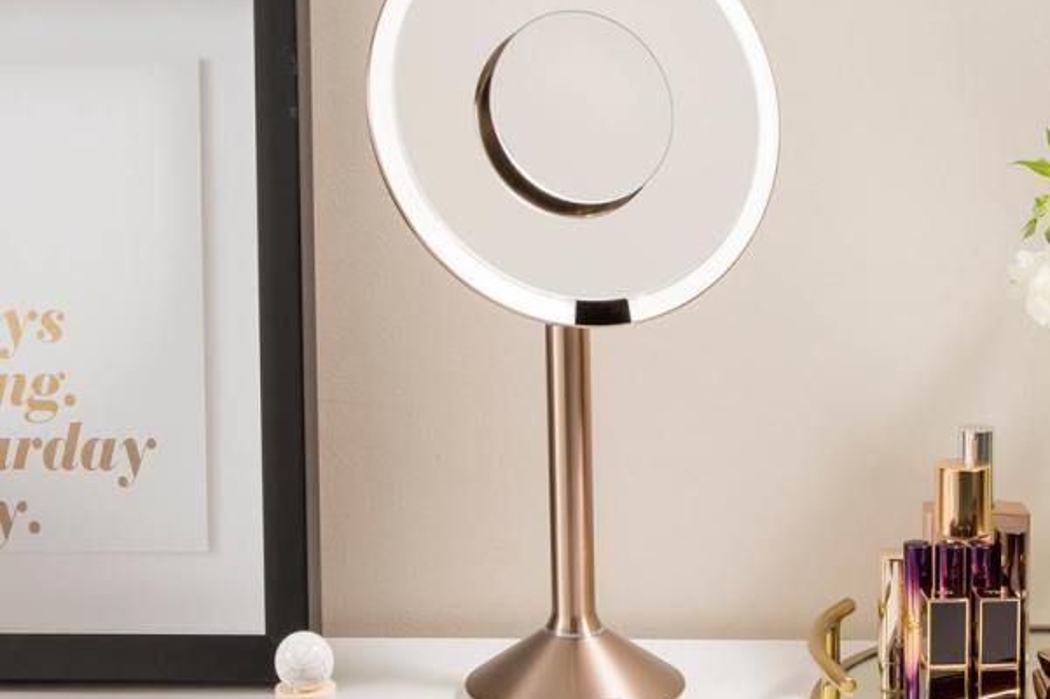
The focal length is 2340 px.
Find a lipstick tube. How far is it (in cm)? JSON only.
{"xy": [912, 621], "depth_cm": 111.7}
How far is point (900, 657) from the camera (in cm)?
113.0
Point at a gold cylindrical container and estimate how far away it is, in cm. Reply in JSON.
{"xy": [890, 621], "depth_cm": 113.2}
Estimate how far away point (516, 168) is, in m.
1.102
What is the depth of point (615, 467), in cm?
125.3
